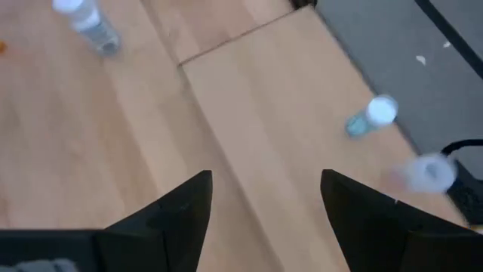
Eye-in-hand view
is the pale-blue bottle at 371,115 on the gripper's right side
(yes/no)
yes
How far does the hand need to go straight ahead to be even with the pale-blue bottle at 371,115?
4.8 inches
